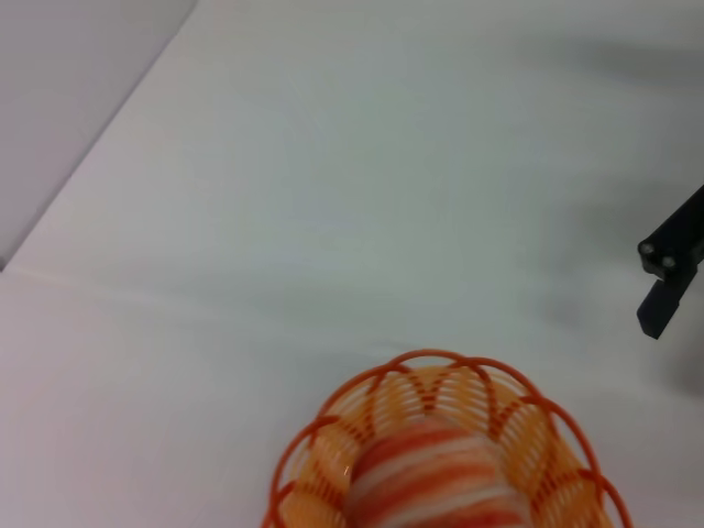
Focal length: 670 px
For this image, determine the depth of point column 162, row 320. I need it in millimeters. In this image, the depth of point column 162, row 320 is roughly 364 millimeters.
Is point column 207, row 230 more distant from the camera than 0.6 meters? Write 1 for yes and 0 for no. 0
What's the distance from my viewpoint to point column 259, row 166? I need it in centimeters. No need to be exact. The estimated depth of point column 259, row 166 from the camera is 44 centimeters.
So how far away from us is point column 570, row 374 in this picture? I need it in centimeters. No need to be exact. The estimated depth of point column 570, row 374 from the camera is 32 centimeters.
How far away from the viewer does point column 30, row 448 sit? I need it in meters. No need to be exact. The estimated depth of point column 30, row 448 from the camera is 0.32 meters.
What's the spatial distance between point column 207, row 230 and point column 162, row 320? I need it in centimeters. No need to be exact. The vector from point column 207, row 230 to point column 162, row 320 has a length of 7 centimeters.
